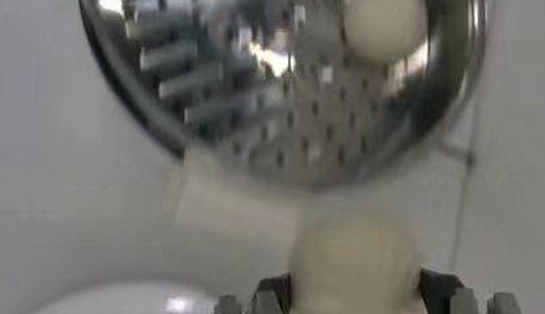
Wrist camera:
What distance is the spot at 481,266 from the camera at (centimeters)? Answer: 55.3 cm
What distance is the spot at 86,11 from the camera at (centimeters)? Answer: 32.3 cm
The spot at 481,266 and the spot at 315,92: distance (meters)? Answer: 0.360 m
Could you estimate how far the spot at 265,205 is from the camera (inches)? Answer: 11.6 in
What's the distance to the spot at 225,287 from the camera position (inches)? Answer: 18.7 in
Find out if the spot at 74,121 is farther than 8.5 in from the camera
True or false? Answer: true
